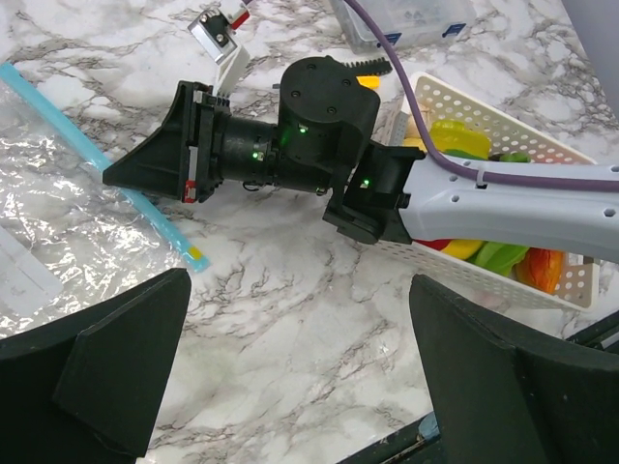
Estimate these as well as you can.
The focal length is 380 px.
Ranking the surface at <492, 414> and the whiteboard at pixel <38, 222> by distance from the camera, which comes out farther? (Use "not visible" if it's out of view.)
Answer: not visible
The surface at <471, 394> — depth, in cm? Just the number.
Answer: 9.1
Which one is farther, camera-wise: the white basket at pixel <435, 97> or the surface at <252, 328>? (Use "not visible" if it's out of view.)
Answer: white basket at pixel <435, 97>
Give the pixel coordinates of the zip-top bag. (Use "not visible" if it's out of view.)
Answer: <48, 213>
